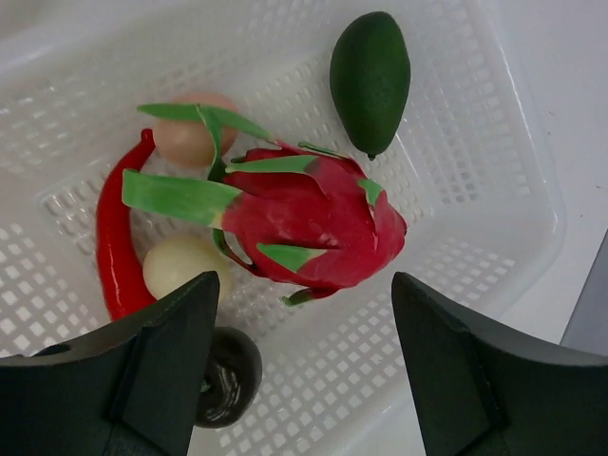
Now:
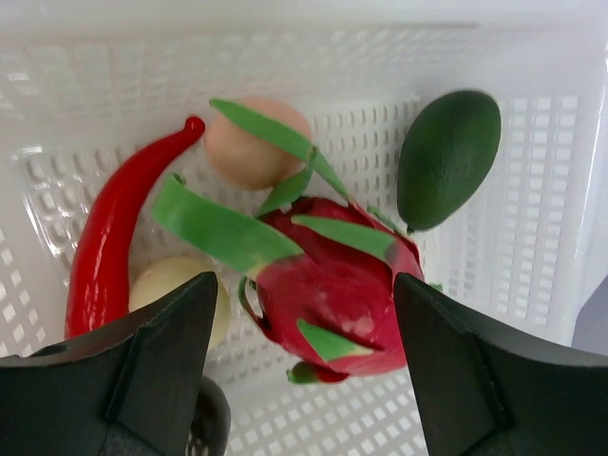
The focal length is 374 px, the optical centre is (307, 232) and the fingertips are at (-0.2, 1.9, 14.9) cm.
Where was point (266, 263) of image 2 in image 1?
[222, 211]
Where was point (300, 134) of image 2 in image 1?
[218, 107]
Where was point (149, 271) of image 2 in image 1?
[151, 252]
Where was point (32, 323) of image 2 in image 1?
[84, 313]
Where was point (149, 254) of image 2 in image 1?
[153, 243]
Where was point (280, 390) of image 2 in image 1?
[315, 338]
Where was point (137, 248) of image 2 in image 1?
[143, 242]
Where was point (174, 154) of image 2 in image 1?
[141, 162]
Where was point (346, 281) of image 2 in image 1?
[284, 202]
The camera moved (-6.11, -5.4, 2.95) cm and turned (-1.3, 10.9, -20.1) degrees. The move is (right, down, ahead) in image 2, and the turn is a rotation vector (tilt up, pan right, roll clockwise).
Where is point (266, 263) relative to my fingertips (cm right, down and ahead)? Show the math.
Same point in image 1: (222, 211)
Lens distortion: small
Corrected for the turn = (222, 211) rotated by (1.3, -10.9, 20.1) degrees = (159, 158)
Shift in x = 159 - 266 = -107 px
Pixels from centre = 159 - 307 = -148 px
Depth = (focal length * move right - pixels from centre * move ahead) / shift = (374 * (-6.11) - (-148) * 2.95) / (-107) = (-2285.14 - (-436.6)) / (-107) = -1848.54 / (-107) = 17.3 cm
Right of the camera = (x - centre x) * depth / focal length = (266 - 307) * 17.3 / 374 = -1.9 cm
Down from the camera = (y - centre y) * depth / focal length = (263 - 232) * 17.3 / 374 = 1.4 cm
From the fingertips = (right, down, depth) - fingertips = (-1.9, 1.4, 17.3) - (-0.2, 1.9, 14.9) = (-1.7, -0.5, 2.4) cm
Between the fingers? no
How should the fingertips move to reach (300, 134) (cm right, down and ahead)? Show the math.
Same point in image 1: (218, 107)
Lens distortion: small
Corrected for the turn = (218, 107) rotated by (1.3, -10.9, 20.1) degrees = (193, 53)
Shift in x = 193 - 300 = -107 px
Pixels from centre = 193 - 307 = -114 px
Depth = (focal length * move right - pixels from centre * move ahead) / shift = (374 * (-6.11) - (-114) * 2.95) / (-107) = (-2285.14 - (-336.3)) / (-107) = -1948.84 / (-107) = 18.2 cm
Right of the camera = (x - centre x) * depth / focal length = (300 - 307) * 18.2 / 374 = -0.3 cm
Down from the camera = (y - centre y) * depth / focal length = (134 - 232) * 18.2 / 374 = -4.8 cm
From the fingertips = (right, down, depth) - fingertips = (-0.3, -4.8, 18.2) - (-0.2, 1.9, 14.9) = (-0.1, -6.7, 3.3) cm
Between the fingers? no
